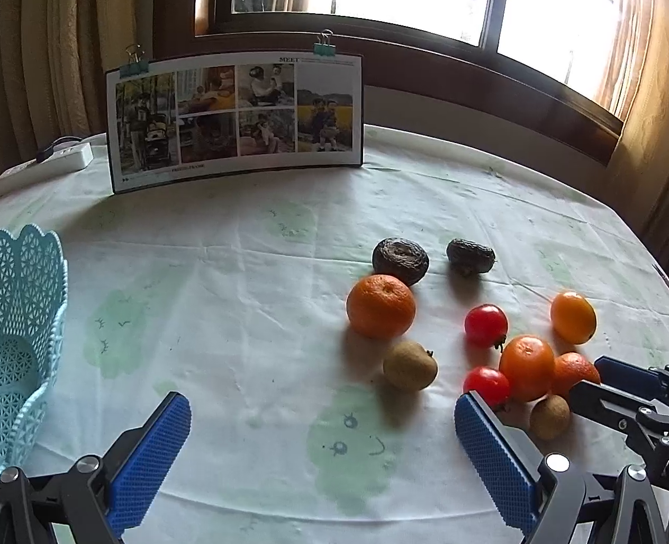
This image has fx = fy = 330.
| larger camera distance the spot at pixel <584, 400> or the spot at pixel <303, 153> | The spot at pixel <303, 153>. |
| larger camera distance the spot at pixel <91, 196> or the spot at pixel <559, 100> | The spot at pixel <559, 100>. |
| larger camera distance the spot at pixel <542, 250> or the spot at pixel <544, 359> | The spot at pixel <542, 250>. |
